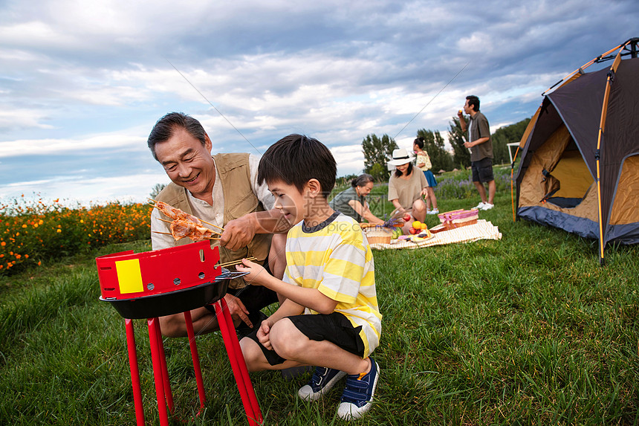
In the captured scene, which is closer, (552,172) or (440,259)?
(440,259)

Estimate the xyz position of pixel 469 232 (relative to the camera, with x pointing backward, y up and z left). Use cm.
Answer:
(-459, -24, -187)

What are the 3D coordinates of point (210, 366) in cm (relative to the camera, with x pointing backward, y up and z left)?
(-227, -95, 67)

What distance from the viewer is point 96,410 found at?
6.37 feet

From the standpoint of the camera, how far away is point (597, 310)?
7.50ft

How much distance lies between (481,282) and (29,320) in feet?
12.0

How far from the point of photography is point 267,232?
7.15 ft

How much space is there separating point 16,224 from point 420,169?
6.15 meters

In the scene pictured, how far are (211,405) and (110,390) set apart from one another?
2.21 ft

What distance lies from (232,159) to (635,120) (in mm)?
3682

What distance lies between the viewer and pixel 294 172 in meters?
1.77

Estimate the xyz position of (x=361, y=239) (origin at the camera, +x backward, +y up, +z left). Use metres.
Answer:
(-1.71, -0.12, -0.20)

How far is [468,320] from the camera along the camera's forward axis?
7.82 ft

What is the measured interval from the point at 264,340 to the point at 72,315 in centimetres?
223

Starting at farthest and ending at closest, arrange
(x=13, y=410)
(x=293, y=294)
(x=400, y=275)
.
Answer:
(x=400, y=275) > (x=13, y=410) > (x=293, y=294)

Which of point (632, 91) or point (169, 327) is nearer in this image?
point (169, 327)

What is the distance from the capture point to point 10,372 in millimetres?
2252

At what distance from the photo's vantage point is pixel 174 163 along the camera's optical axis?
78.5 inches

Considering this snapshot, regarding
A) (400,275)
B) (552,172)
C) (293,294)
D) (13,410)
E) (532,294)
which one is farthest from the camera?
(552,172)

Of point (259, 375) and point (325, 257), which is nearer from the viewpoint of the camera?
point (325, 257)

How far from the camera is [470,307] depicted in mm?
2541

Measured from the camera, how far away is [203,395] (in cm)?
183

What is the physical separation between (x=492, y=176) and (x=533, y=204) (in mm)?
1677
